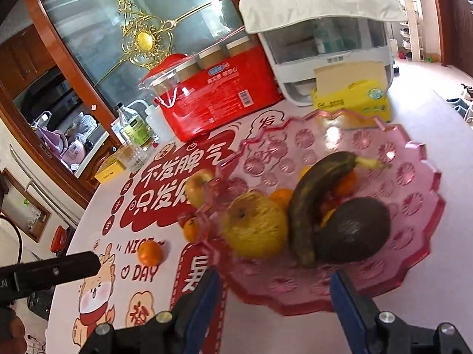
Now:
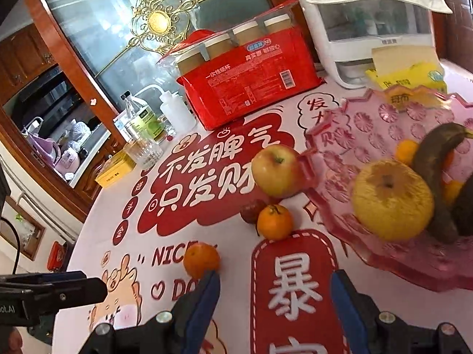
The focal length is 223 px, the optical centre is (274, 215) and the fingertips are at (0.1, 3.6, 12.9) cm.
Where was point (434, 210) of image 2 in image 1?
[285, 237]
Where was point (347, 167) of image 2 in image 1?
[249, 191]
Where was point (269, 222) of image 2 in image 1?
[188, 231]
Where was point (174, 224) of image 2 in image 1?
[143, 222]
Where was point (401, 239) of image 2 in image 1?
[249, 259]
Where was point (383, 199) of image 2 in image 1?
[229, 227]
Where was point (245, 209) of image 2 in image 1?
[180, 218]
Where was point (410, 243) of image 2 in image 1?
[258, 263]
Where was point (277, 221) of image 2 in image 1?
[193, 231]
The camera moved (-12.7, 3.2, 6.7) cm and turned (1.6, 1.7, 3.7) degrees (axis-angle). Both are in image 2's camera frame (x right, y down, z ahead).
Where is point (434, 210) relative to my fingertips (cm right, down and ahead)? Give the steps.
In image 1: (285, 237)
Lens distortion: too large to triangulate
Estimated depth ≈ 16.0 cm
Right of the camera ≈ 14.0 cm
Down from the camera ≈ -0.4 cm
From the fingertips = (right, down, depth) - fingertips = (14.0, -0.4, 16.0) - (0.1, 3.6, 12.9) = (13.9, -4.0, 3.1) cm
If I closed now, would that point be between the fingertips? no
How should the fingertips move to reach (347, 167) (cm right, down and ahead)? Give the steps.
In image 1: (249, 191)
Lens distortion: small
Corrected for the turn = (249, 191) rotated by (-1.6, -1.7, -3.7) degrees = (241, 199)
Parallax in x = 241 - 347 = -106 px
Pixels from centre = 241 - 274 = -33 px
Depth = (focal length * move right - pixels from centre * move ahead) / parallax = (223 * (-12.7) - (-33) * 6.7) / (-106) = (-2832.1 - (-221.1)) / (-106) = -2611 / (-106) = 24.6 cm
Right of the camera ≈ 8.5 cm
Down from the camera ≈ -5.5 cm
From the fingertips = (right, down, depth) - fingertips = (8.5, -5.5, 24.6) - (0.1, 3.6, 12.9) = (8.4, -9.1, 11.7) cm
If I closed now, would that point be between the fingertips? no
